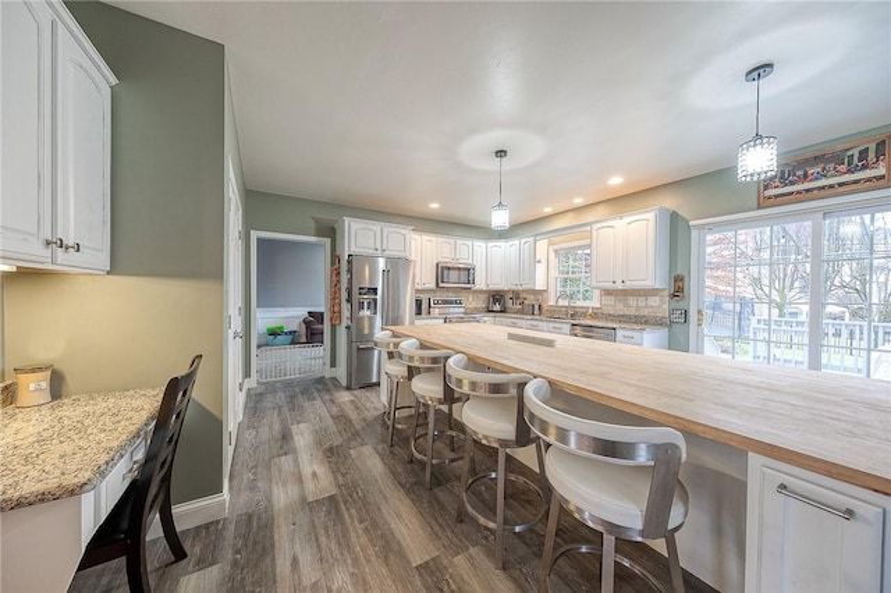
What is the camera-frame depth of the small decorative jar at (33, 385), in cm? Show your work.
Edge pixels: (32, 364), (32, 406)
Physical size parallel to the image plane ~ 17.5 cm
Apparent size = 406 - 364 = 42 px
Focal length ~ 310 px
Distance from the camera = focal length * physical size / apparent size = 310 * 17.5 / 42 = 129.2 cm
